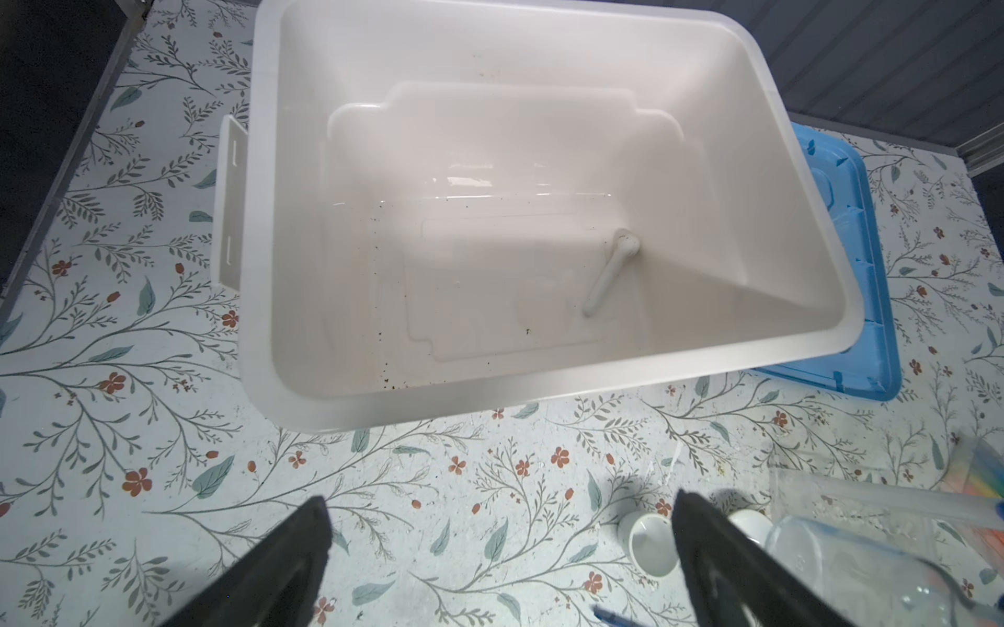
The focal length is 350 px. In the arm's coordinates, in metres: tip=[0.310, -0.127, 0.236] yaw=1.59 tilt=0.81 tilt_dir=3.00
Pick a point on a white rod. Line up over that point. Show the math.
White rod: at (608, 272)
Spot straight below the gripper: (454, 466)
Error right in the picture ~ 0.152 m
Error up in the picture ~ 0.176 m
Picture right, in the arm's axes = (cos(yaw), sin(yaw)) = (cos(1.59), sin(1.59)) = (-0.019, 1.000)
Picture up, in the arm's axes = (-sin(yaw), cos(yaw)) = (-1.000, -0.019)
Move = error right * picture right + error up * picture up = 0.152 * (-0.019, 1.000) + 0.176 * (-1.000, -0.019) = (-0.179, 0.149) m
Goal = tip + move = (0.310, -0.127) + (-0.179, 0.149) = (0.131, 0.022) m
Length of the move = sqrt((-0.179)**2 + 0.149**2) = 0.233 m
Lined up before moving (within 0.02 m)? 0.233 >= 0.02, so no
